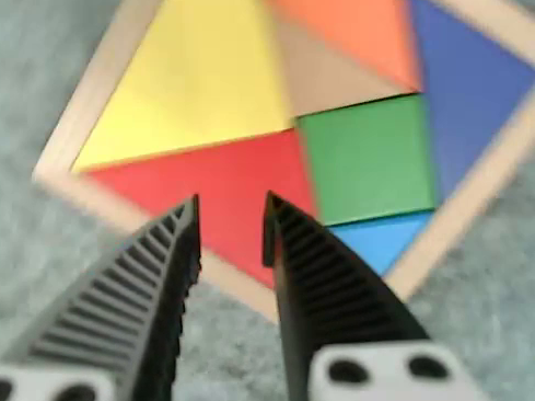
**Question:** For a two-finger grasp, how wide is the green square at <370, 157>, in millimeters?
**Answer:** 34

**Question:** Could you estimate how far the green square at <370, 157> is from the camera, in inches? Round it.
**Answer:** 6

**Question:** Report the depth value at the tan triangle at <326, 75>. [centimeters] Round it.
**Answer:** 13

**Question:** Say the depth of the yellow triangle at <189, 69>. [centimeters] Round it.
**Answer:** 14

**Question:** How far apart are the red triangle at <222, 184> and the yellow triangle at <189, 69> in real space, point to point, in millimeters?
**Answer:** 36

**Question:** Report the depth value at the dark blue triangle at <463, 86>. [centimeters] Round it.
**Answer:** 14

